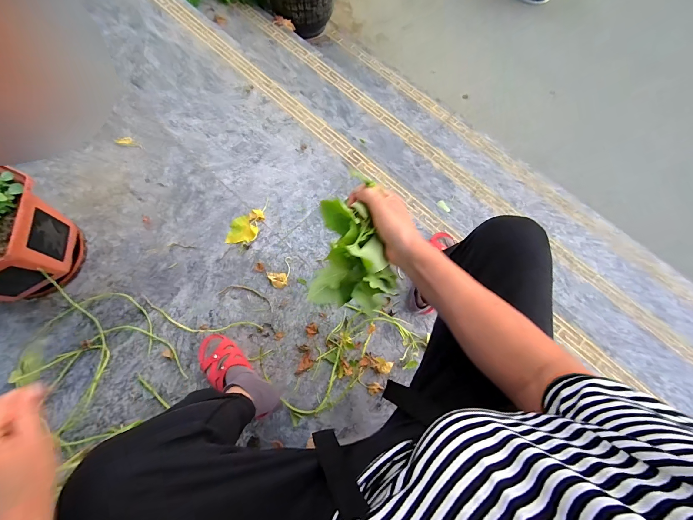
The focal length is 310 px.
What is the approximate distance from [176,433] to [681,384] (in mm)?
1216

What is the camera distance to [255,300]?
80.9 centimetres

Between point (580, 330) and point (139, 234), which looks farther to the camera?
point (139, 234)

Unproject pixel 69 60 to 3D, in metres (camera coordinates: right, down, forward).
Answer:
(-1.237, -0.891, 1.385)

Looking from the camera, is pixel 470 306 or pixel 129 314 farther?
pixel 129 314

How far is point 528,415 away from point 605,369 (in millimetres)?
694

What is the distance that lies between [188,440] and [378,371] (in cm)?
45.5

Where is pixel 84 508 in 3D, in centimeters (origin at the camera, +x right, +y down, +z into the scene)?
(-26.3, 25.0, 31.1)

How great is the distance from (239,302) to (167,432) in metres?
0.454

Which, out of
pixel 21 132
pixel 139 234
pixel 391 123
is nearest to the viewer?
pixel 139 234

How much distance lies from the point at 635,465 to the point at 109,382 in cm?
96.0

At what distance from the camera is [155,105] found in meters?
1.032

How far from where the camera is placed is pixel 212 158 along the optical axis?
3.134ft

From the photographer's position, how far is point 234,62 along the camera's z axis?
109.1 centimetres

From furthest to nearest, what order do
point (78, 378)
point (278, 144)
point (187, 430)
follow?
point (278, 144), point (78, 378), point (187, 430)

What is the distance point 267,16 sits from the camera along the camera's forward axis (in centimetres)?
135.9

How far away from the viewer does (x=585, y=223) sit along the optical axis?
1.150m

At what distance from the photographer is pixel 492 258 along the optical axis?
1.368 feet

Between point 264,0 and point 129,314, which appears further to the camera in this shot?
point 264,0

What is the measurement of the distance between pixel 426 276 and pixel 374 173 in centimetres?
64.5

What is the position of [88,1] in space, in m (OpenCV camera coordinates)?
(-1.017, -1.019, 1.219)

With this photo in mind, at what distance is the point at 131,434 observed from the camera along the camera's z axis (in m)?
0.346

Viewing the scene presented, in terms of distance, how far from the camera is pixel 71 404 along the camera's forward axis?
2.446 ft
